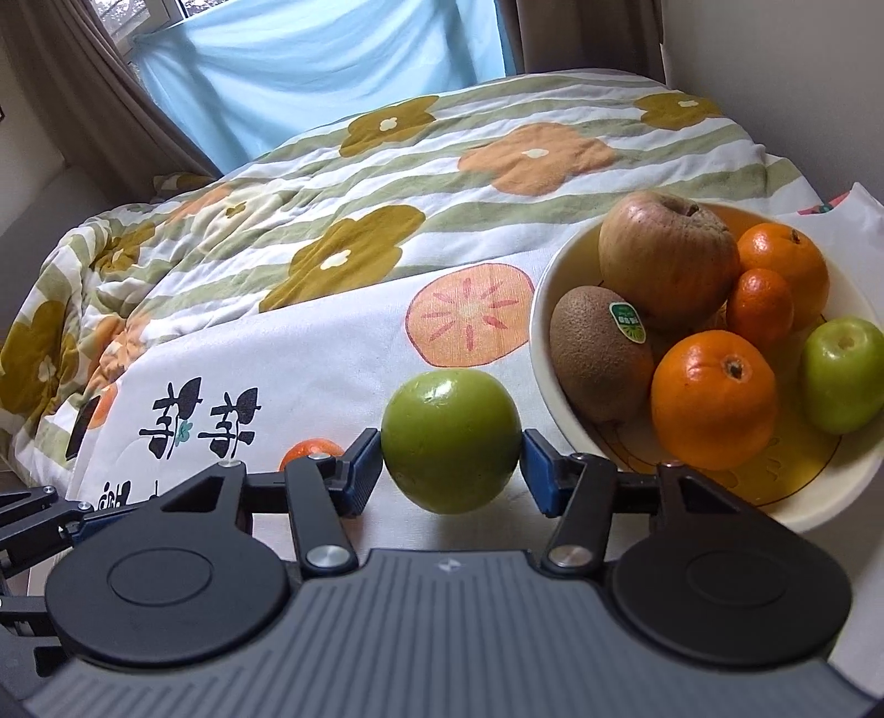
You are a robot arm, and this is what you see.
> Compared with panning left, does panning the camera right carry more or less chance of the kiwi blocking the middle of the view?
more
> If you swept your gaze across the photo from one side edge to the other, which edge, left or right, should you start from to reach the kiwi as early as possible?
right
